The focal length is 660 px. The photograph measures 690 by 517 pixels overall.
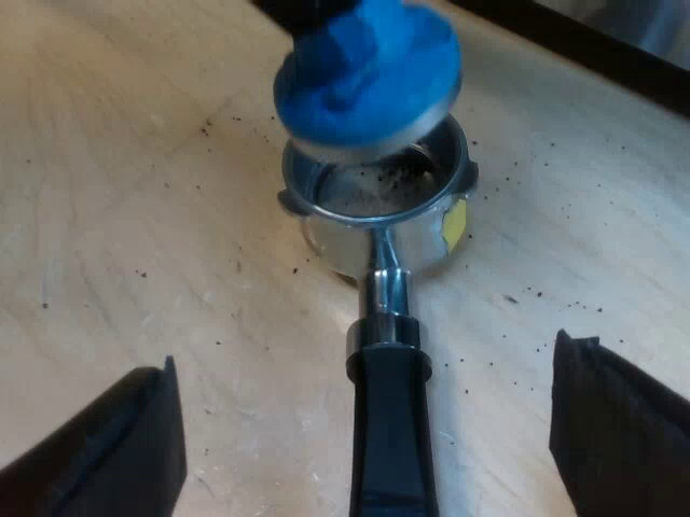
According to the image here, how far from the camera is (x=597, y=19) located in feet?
0.85

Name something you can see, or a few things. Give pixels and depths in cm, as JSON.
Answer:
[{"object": "basket", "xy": [361, 193], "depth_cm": 23.5}, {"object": "wooden tabletop", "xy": [130, 215], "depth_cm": 25.6}]

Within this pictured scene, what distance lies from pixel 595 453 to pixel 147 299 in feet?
0.58

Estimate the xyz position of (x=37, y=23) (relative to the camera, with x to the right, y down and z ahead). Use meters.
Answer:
(-0.155, -0.121, 0.324)

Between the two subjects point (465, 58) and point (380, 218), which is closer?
point (380, 218)

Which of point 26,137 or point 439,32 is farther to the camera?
point 26,137

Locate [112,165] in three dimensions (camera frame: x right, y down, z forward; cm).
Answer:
(-9.9, -4.3, 27.0)

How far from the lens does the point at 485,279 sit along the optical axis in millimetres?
229

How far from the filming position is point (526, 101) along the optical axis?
272mm

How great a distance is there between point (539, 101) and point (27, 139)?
0.21 meters

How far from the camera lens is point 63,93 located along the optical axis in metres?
0.30

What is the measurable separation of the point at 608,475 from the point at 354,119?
102 millimetres

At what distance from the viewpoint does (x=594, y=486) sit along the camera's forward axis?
9.7cm

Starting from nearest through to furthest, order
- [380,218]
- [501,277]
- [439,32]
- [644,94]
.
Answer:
[439,32] → [380,218] → [501,277] → [644,94]

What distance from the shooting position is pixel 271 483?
197mm

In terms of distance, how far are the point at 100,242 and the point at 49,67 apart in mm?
110

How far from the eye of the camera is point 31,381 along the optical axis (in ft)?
0.72

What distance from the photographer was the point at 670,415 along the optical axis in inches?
3.18
